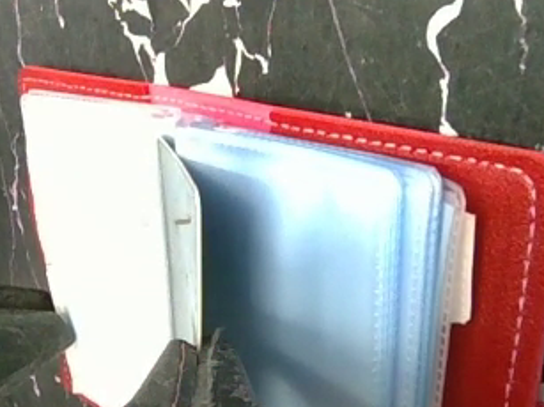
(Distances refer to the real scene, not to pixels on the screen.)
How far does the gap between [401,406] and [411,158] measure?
0.137 feet

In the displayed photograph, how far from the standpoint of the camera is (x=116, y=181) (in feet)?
0.595

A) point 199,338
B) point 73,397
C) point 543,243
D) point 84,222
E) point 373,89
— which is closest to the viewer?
point 543,243

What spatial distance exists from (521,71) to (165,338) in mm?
97

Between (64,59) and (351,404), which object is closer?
(351,404)

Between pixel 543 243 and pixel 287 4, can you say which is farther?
pixel 287 4

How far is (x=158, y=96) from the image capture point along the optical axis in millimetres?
180

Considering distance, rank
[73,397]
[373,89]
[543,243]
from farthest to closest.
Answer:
1. [73,397]
2. [373,89]
3. [543,243]

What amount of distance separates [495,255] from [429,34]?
37mm

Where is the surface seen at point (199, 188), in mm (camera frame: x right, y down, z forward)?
(-15, -3, 156)

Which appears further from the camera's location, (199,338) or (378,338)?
(199,338)

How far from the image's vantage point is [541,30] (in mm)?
113

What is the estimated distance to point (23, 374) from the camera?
0.222 meters

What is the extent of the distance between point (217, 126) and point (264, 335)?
1.73 inches

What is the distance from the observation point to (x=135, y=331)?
0.614 ft

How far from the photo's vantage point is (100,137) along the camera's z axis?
0.186 m

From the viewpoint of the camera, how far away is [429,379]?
0.417ft

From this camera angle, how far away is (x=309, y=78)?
146mm

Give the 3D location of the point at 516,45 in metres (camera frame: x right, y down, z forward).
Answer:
(0.036, -0.023, 0.116)

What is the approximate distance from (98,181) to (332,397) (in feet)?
0.274

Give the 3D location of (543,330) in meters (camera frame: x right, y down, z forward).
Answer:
(0.041, 0.019, 0.117)

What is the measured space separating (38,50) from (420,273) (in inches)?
5.53

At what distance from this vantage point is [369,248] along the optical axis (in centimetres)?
12.5
